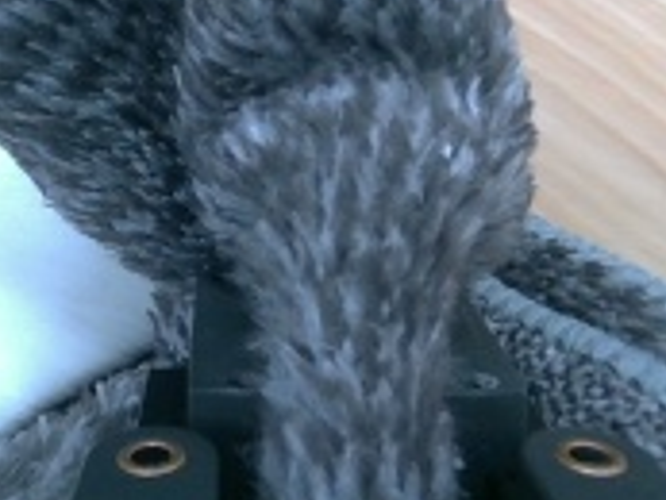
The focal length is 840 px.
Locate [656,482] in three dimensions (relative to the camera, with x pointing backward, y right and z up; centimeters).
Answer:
(-7.0, 2.6, -1.9)

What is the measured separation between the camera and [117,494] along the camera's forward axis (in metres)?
0.065

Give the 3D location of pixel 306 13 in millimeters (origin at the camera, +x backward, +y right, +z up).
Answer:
(-78, -3, 22)

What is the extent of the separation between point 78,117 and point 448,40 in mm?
40

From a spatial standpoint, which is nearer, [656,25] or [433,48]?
[433,48]

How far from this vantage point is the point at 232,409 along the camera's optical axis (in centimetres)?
7.8

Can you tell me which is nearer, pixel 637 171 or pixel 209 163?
pixel 209 163

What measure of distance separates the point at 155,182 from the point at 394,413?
0.040m

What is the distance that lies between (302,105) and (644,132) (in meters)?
0.217

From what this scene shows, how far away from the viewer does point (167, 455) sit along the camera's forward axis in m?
0.072

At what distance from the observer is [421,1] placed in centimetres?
7.9

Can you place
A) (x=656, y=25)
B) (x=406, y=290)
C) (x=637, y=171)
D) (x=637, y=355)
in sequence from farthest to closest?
1. (x=656, y=25)
2. (x=637, y=171)
3. (x=637, y=355)
4. (x=406, y=290)

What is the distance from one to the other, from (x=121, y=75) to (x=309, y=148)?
0.024m

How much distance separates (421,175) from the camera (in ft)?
0.258

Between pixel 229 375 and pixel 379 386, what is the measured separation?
16mm

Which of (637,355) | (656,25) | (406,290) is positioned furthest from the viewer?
(656,25)

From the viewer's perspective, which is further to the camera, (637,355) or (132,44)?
(637,355)

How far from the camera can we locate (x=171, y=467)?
6.9 cm

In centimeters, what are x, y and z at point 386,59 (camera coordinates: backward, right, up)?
(-8.1, 0.5, 1.8)

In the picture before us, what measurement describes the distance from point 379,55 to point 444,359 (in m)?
0.029

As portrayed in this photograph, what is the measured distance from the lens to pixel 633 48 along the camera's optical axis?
289 mm

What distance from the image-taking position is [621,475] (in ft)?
0.233

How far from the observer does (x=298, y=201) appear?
0.257 feet
